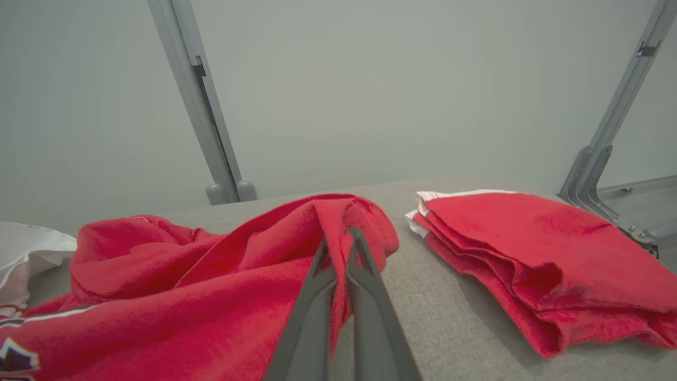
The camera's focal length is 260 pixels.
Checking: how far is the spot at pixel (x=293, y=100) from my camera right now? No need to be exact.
53 centimeters
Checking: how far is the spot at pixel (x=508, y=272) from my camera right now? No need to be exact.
16 centimeters
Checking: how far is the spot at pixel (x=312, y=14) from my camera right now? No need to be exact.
45 centimeters
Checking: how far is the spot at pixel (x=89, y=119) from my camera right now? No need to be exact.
49 centimeters
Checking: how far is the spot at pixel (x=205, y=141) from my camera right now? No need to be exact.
56 centimeters
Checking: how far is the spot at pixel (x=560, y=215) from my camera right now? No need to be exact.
21 centimeters
